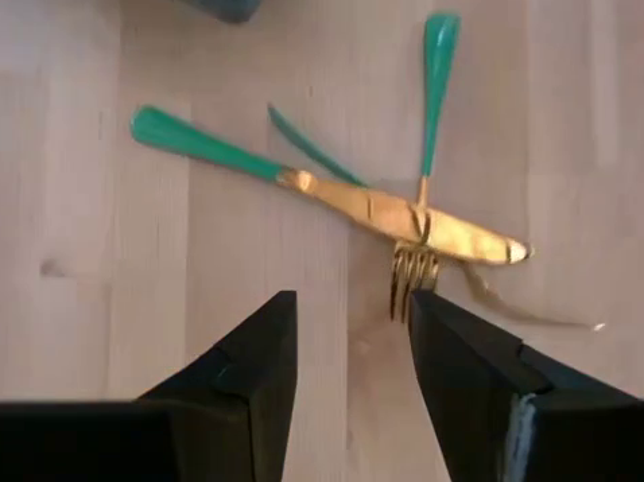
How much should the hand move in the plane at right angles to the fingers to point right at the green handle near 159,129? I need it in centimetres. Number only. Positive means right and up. -10.2, 2.6
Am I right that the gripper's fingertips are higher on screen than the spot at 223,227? no
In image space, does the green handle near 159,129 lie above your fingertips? yes
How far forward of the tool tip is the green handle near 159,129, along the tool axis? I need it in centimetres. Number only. 16.9
